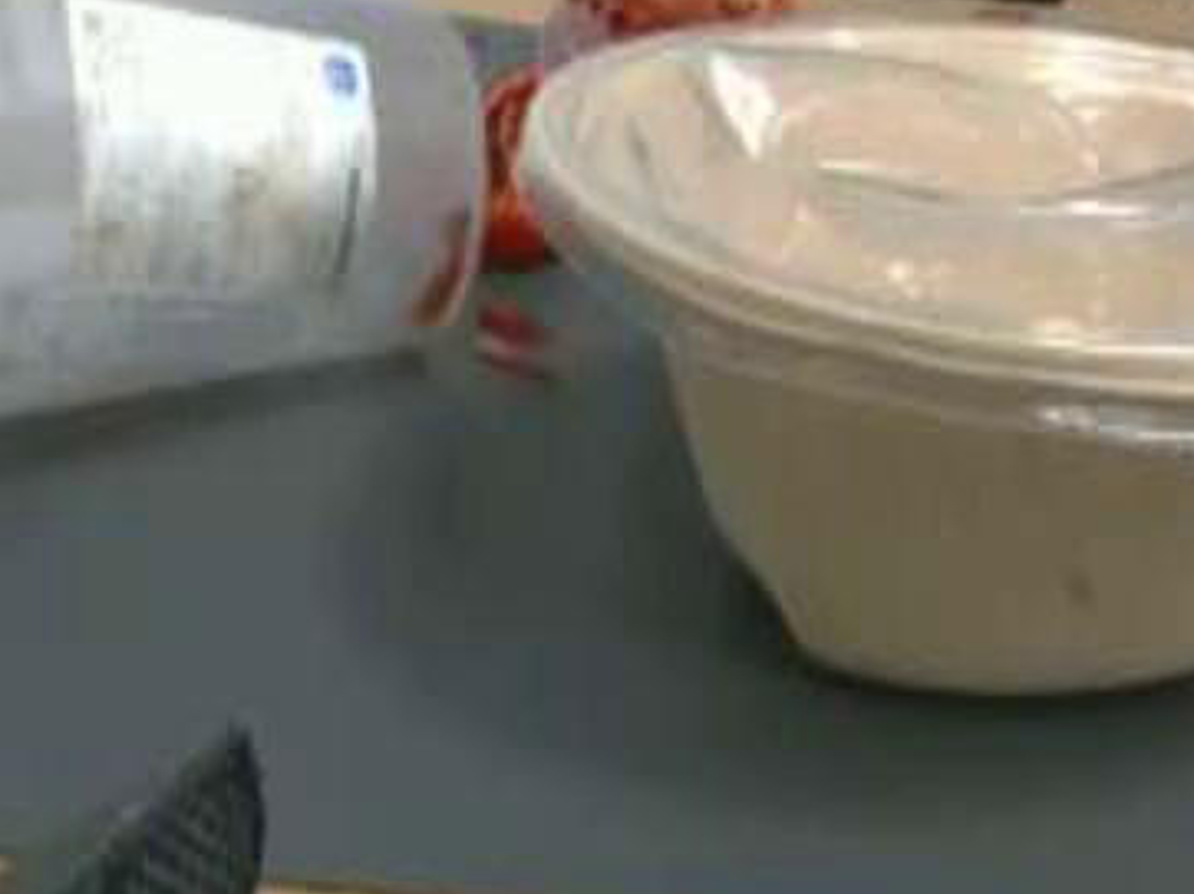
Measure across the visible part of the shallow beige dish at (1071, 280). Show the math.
Physical span: about 13.4 cm
Edges: (1071, 34), (1071, 687)
Span in the image = 687 - 34 = 653 px
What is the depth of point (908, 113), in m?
0.321
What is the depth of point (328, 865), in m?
0.237
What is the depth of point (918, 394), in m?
0.222
